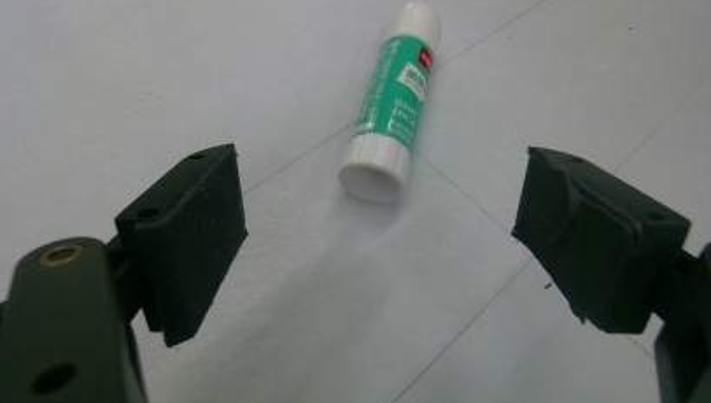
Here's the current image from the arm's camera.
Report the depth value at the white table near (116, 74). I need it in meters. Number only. 0.175
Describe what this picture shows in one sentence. A green and white glue stick lies on a white surface marked with thin lines, between the two dark jaws of a gripper.
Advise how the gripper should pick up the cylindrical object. Close the jaws gently on opposite sides of its middle so that it doesn't roll away or get squashed.
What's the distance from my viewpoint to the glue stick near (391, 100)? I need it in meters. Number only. 0.143
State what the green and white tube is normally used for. It is normally used for sticking paper and other light materials together.
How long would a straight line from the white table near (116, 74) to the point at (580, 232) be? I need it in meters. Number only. 0.196
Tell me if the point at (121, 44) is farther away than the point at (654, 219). yes
